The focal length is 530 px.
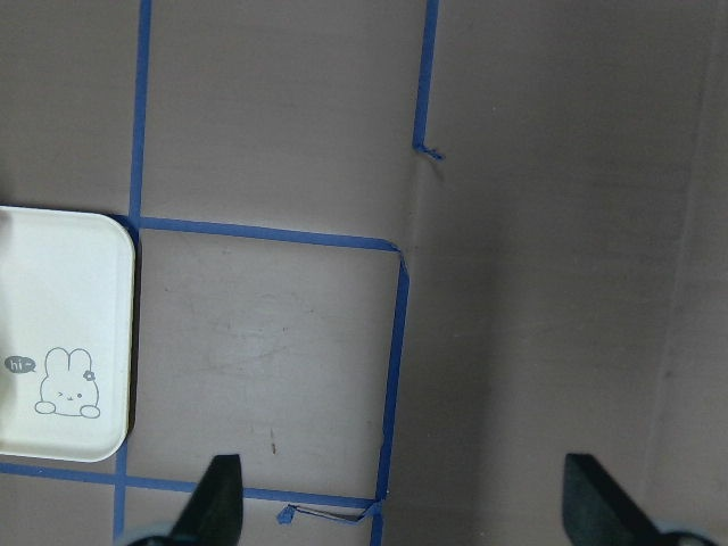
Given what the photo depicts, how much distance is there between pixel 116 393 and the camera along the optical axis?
1.558 ft

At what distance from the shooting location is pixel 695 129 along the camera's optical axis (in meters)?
0.45

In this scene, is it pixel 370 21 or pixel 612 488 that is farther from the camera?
pixel 370 21

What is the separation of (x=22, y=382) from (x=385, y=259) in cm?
34.6

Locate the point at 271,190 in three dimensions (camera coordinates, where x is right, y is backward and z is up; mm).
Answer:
(-83, -457, 74)

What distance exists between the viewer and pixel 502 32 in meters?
0.44

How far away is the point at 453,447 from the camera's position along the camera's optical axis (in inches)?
18.88

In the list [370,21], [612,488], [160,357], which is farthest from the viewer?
[160,357]

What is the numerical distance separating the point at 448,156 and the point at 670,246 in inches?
8.23

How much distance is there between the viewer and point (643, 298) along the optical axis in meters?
0.46

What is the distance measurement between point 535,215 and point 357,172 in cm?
15.8

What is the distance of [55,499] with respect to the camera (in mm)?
489

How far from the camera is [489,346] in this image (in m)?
0.47

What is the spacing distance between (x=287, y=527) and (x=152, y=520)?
4.94 inches

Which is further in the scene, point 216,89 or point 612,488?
point 216,89

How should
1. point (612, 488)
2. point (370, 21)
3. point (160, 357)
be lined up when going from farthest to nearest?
point (160, 357)
point (370, 21)
point (612, 488)

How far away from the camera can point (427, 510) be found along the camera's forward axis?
48.6 cm

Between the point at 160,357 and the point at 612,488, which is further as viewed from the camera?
the point at 160,357

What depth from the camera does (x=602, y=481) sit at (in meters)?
0.13

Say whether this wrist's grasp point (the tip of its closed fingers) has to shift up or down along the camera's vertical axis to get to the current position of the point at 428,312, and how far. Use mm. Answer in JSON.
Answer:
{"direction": "up", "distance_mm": 25}

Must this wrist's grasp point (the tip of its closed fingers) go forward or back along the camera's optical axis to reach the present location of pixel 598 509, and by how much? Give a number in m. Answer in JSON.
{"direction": "back", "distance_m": 0.037}

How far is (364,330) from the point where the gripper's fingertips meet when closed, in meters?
0.31

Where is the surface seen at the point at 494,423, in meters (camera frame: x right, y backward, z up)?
(0.115, -0.477, -0.134)

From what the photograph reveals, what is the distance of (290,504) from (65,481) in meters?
0.21

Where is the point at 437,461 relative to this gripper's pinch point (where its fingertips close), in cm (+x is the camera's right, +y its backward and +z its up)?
(5.2, -32.1, -11.2)

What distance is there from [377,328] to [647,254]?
0.24 m

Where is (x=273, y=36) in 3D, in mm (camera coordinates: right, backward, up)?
(-79, -445, 201)
